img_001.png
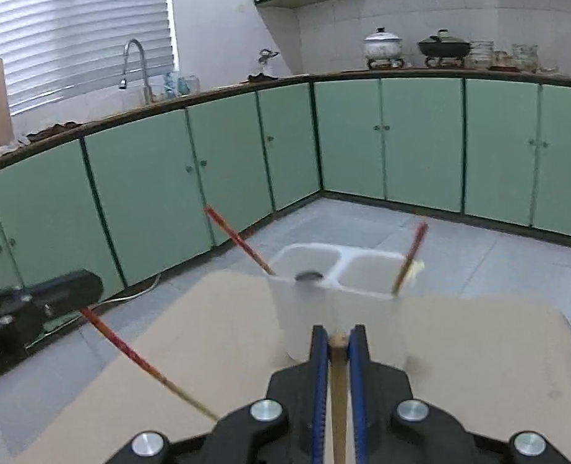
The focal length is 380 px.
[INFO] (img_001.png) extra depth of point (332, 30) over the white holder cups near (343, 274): 2.09m.
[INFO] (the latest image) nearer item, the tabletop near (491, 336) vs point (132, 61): The tabletop near (491, 336).
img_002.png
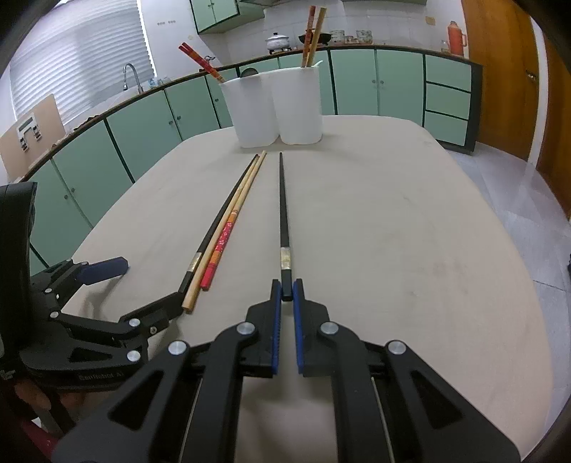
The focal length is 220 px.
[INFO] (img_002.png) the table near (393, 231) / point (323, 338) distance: 0.12m.
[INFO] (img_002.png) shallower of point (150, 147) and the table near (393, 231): The table near (393, 231).
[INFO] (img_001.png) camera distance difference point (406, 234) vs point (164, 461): 1.72m.
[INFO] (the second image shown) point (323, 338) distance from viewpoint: 0.07m.
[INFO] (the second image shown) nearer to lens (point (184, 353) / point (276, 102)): Point (184, 353).
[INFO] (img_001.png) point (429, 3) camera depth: 1.90m.
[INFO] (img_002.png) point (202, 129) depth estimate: 1.56m.
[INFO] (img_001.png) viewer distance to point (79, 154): 1.32m.
